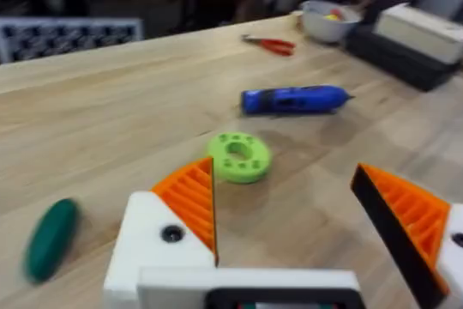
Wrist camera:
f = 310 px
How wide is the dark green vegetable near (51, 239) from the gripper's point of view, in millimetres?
I'd say 36 mm.
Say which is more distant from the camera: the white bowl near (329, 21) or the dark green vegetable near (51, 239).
The white bowl lies farther out.
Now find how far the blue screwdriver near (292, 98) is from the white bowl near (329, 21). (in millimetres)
Roughly 368 mm.
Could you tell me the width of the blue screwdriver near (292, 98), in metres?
0.048 m
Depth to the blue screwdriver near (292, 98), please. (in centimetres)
Estimated at 52.7 cm.
